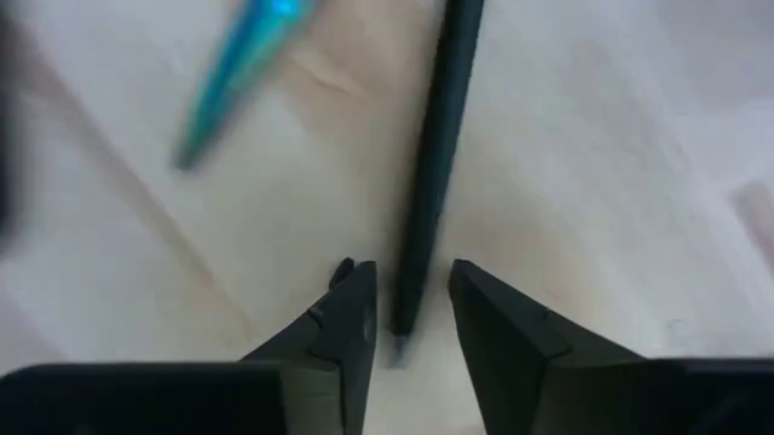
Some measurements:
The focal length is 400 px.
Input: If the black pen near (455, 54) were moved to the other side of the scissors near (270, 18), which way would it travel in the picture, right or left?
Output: left
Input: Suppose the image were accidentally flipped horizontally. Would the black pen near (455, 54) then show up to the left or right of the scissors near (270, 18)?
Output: left
